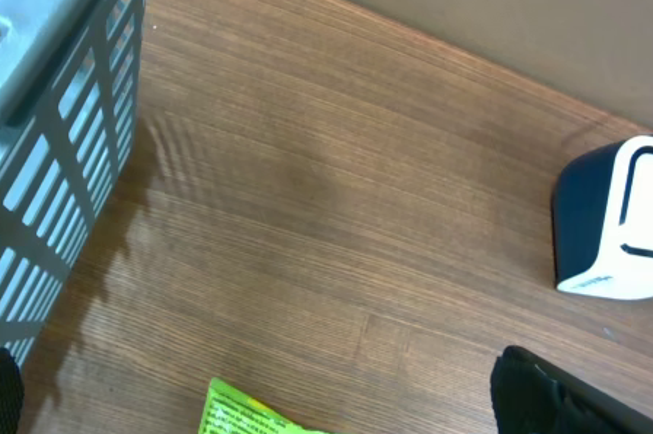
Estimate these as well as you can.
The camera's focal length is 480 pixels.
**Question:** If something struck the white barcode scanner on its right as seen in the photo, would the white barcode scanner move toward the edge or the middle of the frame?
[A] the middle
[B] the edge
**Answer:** [A] the middle

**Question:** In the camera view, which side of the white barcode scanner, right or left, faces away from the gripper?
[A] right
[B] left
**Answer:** [A] right

